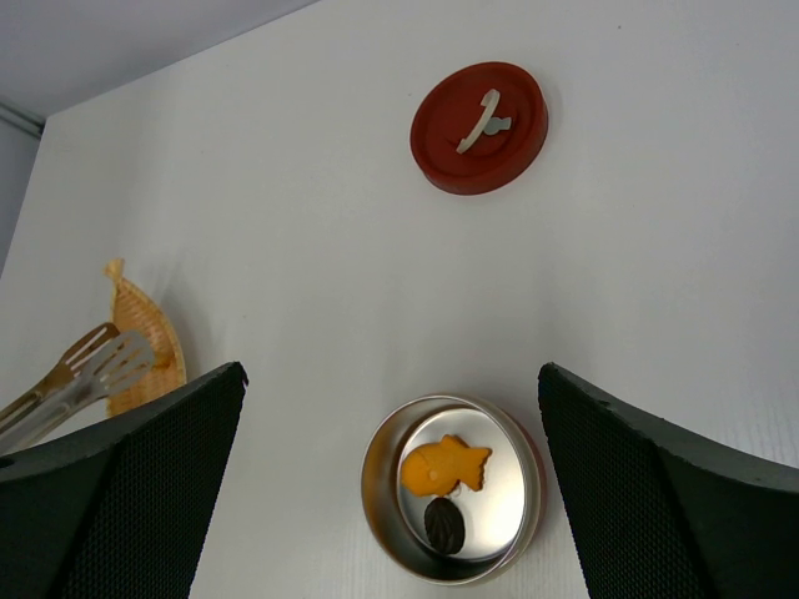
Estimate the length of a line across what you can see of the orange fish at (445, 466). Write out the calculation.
Actual span ≈ 5.5 cm
Edges: (402, 466), (482, 466)
Apparent span = 482 - 402 = 80 px
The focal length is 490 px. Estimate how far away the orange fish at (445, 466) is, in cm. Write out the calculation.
Distance from the camera = focal length × actual span / apparent span = 490 × 5.5 / 80 = 33.7 cm
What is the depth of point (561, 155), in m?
0.381
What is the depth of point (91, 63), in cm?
70.3
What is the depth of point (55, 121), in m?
0.792
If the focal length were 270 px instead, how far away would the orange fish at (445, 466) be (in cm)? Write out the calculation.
Distance from the camera = focal length × actual span / apparent span = 270 × 5.5 / 80 = 18.6 cm
